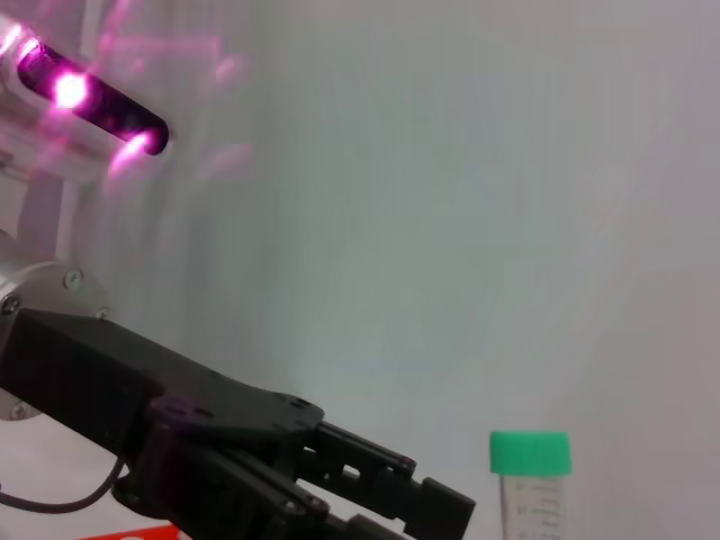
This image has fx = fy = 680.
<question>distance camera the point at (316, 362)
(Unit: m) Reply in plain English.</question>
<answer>Looking through the camera, the point at (316, 362) is about 0.671 m away.</answer>
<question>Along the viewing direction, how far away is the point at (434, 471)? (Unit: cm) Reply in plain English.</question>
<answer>In camera coordinates, the point at (434, 471) has a depth of 53.5 cm.</answer>
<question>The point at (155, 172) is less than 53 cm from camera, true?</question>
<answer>no</answer>
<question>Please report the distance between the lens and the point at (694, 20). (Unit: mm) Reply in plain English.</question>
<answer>The z-distance from the camera to the point at (694, 20) is 402 mm.</answer>
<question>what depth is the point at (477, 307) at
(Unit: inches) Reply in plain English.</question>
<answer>The point at (477, 307) has a depth from the camera of 20.2 in.</answer>
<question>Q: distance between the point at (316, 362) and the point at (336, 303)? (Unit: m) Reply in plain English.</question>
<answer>The Euclidean distance from the point at (316, 362) to the point at (336, 303) measures 0.066 m.</answer>
